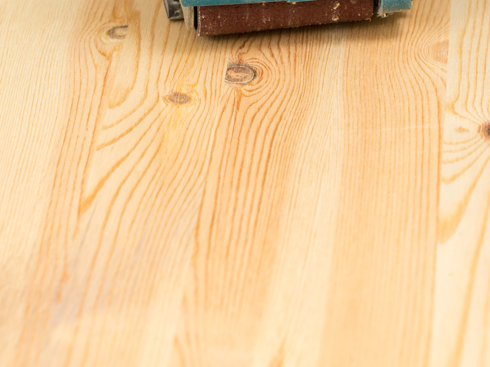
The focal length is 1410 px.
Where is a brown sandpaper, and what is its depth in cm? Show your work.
Position in the image: (282, 14)
Edges: (198, 22), (371, 7)
Apparent size = √((371 − 198)² + (22 − 7)²) = 174 px
Real size ≈ 7.4 cm
Depth = focal length × real size / apparent size = 1410 × 7.4 / 174 = 60.0 cm
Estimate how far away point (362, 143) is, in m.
0.565
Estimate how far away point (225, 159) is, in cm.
56.1
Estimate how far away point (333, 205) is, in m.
0.543
